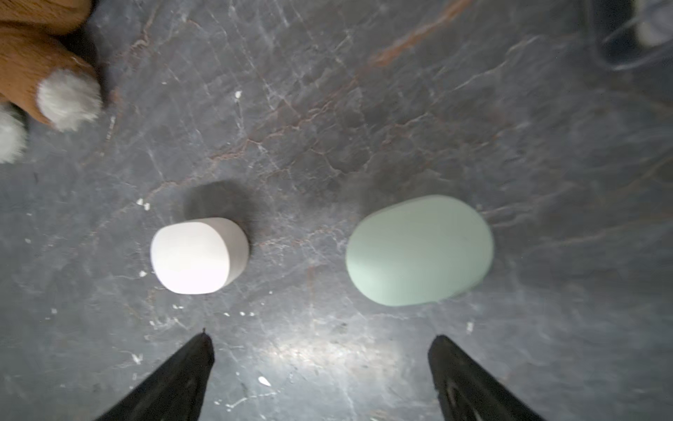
Which one is closer up, pixel <382, 295> or pixel <419, 385>? Tell me briefly. Answer: I'd say pixel <382, 295>.
How far does pixel <419, 385> sit from the mint case at <419, 251> in cm? Tell me briefly. Answer: approx 8.4cm
Roughly how much farther back than the mint case at <419, 251> is pixel <371, 172> in cm? Tell me briefly. Answer: About 2.8cm further away.
Judging by depth only, is pixel <86, 109> nearer to the viewer than pixel <566, 385>? Answer: No
